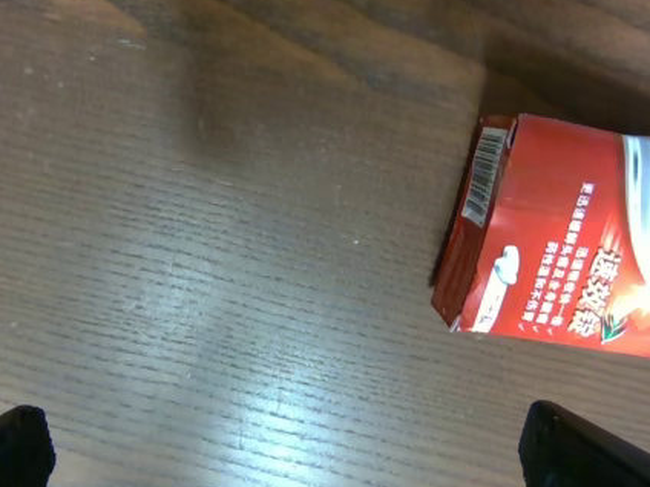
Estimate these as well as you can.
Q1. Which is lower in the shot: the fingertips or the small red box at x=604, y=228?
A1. The fingertips are lower in the shot.

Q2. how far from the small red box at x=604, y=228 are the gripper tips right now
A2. Right now, the small red box at x=604, y=228 is 12.3 centimetres from the gripper tips.

